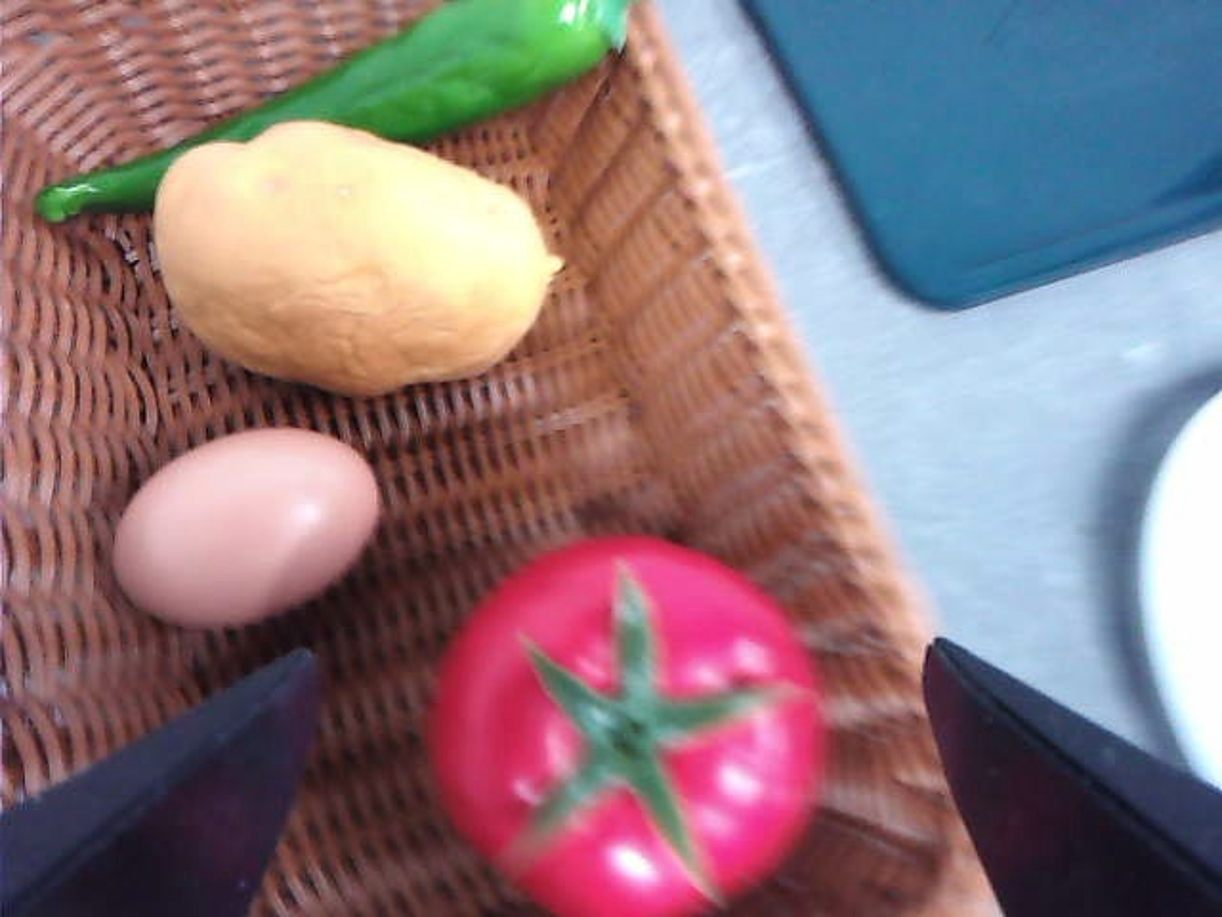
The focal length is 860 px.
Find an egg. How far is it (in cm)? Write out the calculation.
Position in the image: (247, 526)
Endpoints: (207, 443), (283, 611)
Span in the image = sqrt((283 - 207)^2 + (611 - 443)^2) = 184 px
True span: about 4.3 cm
Depth = focal length * true span / span in the image = 860 * 4.3 / 184 = 20.1 cm
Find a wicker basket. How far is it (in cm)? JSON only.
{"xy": [724, 365], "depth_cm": 22.2}
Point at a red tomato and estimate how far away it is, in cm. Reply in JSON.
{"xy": [629, 730], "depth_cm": 16.4}
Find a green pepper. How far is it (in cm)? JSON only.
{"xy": [411, 81], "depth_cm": 23.9}
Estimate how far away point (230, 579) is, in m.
0.199
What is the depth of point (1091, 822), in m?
0.085
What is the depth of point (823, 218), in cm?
30.0
